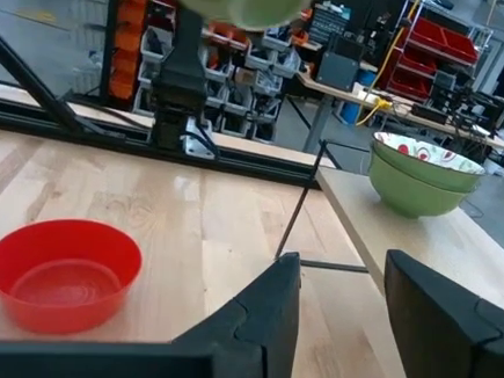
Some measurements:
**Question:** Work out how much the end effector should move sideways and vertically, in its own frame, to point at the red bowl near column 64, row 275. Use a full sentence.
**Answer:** The alignment correction needed for the red bowl near column 64, row 275 in the tool frame is 249 mm to the left and 142 mm down.

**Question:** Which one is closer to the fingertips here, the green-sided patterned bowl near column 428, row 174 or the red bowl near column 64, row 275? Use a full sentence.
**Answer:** The hand is nearer to either the green-sided patterned bowl near column 428, row 174 or the red bowl near column 64, row 275, and that one is the green-sided patterned bowl.

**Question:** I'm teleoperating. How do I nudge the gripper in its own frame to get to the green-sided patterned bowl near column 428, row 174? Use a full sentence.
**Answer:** Using the gripper's own axes, the move from the fingertips to the green-sided patterned bowl near column 428, row 174 is 100 mm to the right, 39 mm down and 225 mm forward.

